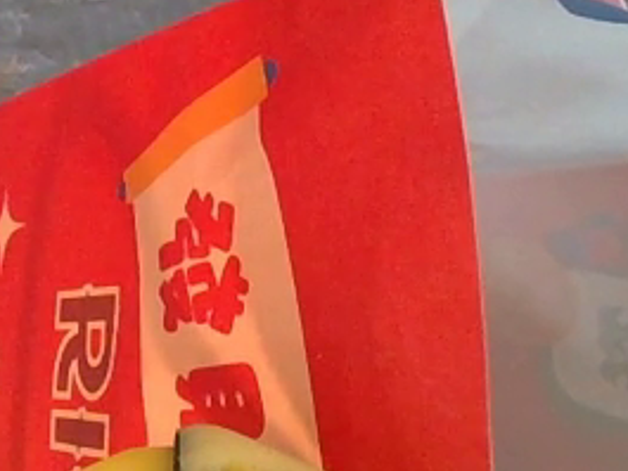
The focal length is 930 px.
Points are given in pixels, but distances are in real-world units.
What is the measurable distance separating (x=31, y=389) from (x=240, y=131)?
60 millimetres

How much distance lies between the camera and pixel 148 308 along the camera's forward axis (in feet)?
0.40

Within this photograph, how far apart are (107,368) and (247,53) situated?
0.159ft

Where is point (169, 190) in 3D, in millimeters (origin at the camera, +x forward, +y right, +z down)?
(121, -19, -6)

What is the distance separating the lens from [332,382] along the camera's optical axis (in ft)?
0.32

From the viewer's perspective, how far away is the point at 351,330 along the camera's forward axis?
98 millimetres

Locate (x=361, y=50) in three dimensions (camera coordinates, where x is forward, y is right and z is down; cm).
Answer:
(9.8, 0.5, -1.9)

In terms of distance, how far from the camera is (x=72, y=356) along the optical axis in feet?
0.45

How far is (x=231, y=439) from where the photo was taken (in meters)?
0.09

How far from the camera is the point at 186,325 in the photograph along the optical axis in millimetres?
116

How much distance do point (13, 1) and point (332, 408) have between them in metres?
0.30

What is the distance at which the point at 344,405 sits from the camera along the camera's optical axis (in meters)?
0.10

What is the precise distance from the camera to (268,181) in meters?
0.11

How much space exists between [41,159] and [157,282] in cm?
4.2

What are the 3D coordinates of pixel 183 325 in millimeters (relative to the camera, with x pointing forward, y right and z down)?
(117, -16, 11)

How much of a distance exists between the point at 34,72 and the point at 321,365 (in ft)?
0.96

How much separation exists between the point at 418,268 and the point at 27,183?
0.276ft

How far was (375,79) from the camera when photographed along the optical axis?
97 mm
